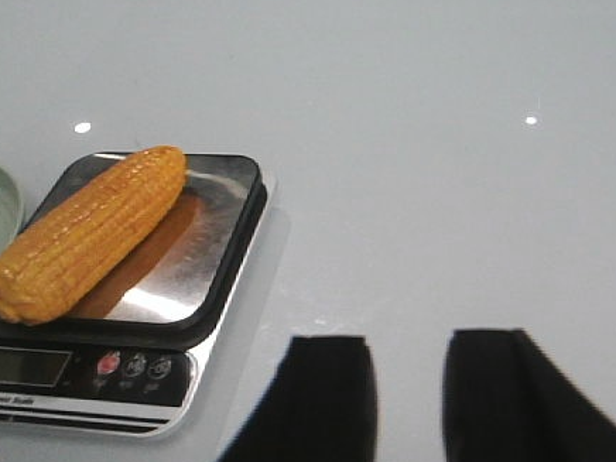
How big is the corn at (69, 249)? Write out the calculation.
Actual size ≈ 13.3 cm
Endpoints: (0, 316), (175, 147)
Size in the image = √((175 − 0)² + (316 − 147)²) = 243 px
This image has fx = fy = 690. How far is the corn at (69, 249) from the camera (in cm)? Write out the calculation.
Distance = focal length × actual size / size in the image = 690 × 13.3 / 243 = 37.8 cm
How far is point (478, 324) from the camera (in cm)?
40.4
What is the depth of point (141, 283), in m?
0.39
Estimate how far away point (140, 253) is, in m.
0.41
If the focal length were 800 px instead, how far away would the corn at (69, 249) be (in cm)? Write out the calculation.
Distance = focal length × actual size / size in the image = 800 × 13.3 / 243 = 43.8 cm
